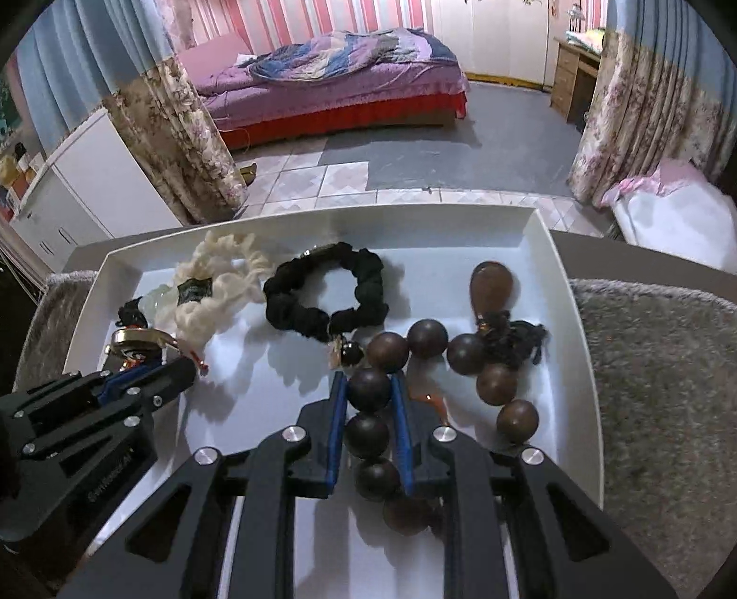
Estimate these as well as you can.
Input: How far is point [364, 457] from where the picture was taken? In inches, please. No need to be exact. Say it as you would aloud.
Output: four inches
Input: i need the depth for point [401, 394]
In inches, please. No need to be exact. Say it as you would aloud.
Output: four inches
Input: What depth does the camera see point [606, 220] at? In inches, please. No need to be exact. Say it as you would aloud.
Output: forty-four inches
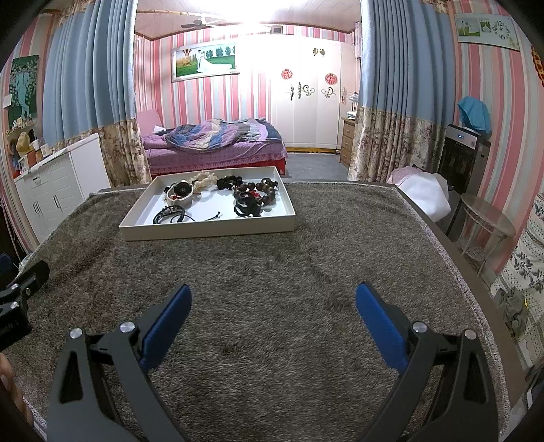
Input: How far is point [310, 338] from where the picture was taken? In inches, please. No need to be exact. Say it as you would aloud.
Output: eight inches
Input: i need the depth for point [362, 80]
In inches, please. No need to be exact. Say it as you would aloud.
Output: forty-nine inches
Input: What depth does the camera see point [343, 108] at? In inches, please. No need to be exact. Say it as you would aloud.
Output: one hundred twenty-six inches
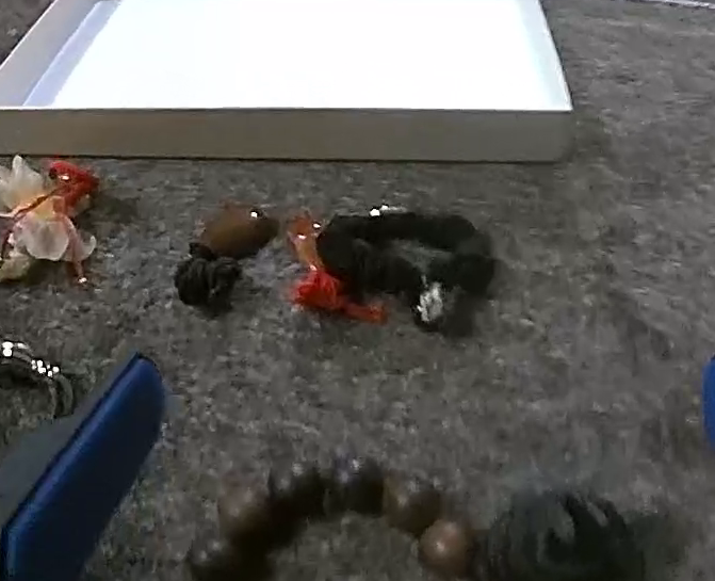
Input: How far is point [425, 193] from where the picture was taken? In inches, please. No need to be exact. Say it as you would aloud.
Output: twelve inches
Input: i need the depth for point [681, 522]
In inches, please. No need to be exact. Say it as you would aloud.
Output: eight inches
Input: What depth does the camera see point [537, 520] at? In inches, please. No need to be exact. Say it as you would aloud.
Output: seven inches
